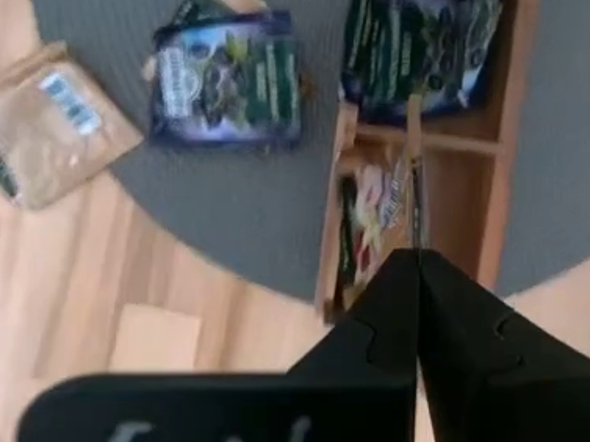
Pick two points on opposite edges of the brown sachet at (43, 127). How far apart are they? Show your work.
Physical size ≈ 6.2 cm
Edge pixels: (4, 73), (82, 181)
Size in pixels = √((82 - 4)² + (181 - 73)²) = 133 px
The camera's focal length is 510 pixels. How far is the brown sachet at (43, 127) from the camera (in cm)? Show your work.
Depth = focal length · physical size / size in pixels = 510 · 6.2 / 133 = 23.8 cm
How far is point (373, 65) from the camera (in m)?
0.21
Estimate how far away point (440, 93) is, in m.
0.22
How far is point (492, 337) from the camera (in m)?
0.07
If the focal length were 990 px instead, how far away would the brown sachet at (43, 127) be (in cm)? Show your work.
Depth = focal length · physical size / size in pixels = 990 · 6.2 / 133 = 46.2 cm
